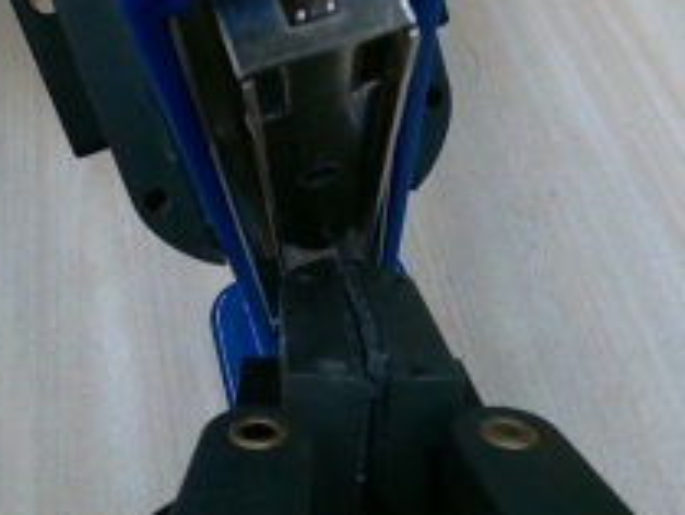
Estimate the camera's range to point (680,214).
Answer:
Approximately 187 millimetres.
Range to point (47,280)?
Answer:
About 184 millimetres from the camera.
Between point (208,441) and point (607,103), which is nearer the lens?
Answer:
Point (208,441) is closer.
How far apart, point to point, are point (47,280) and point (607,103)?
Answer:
158 millimetres or so.
